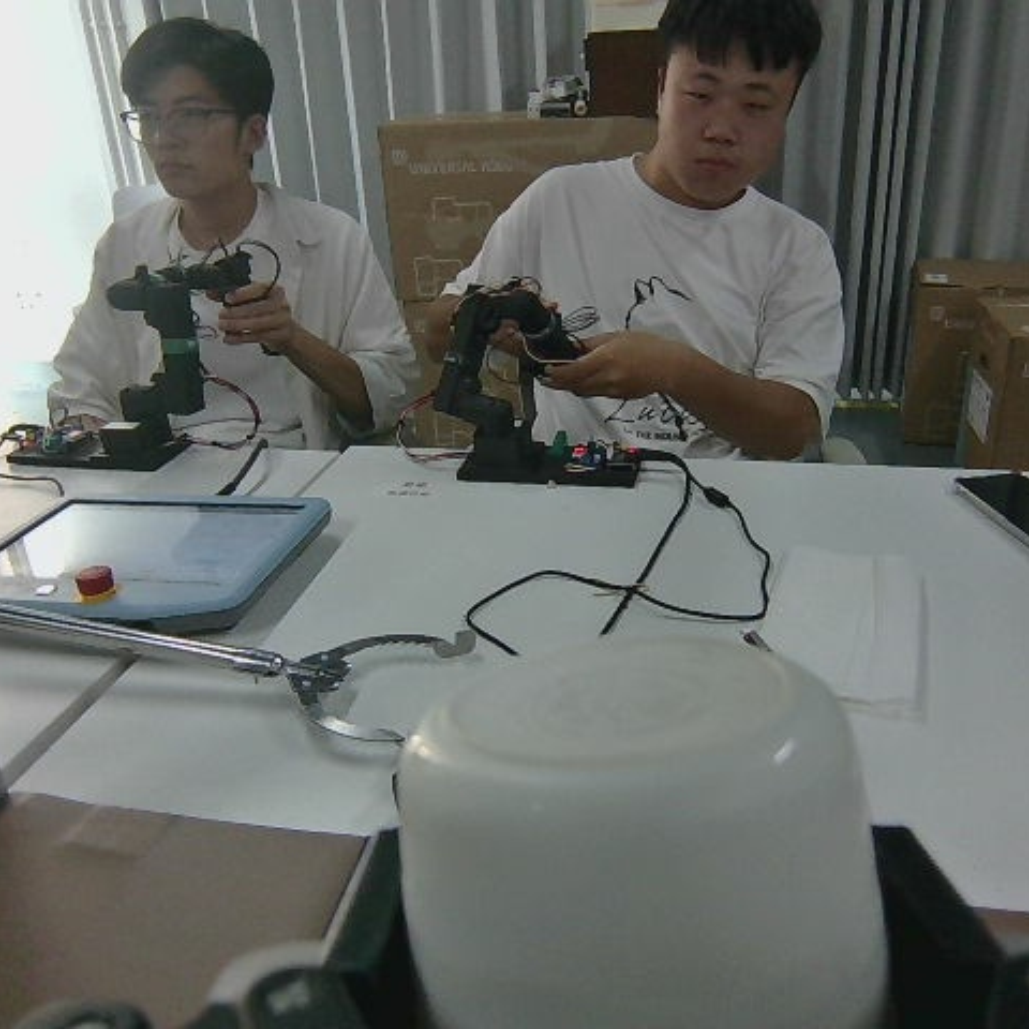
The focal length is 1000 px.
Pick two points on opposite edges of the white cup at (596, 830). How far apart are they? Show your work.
Real span ≈ 5.8 cm
Opposite edges: (399, 830), (871, 830)
Apparent span = 871 - 399 = 472 px
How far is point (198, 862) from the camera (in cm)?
50.2
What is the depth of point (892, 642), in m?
0.783
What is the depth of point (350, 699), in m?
0.745
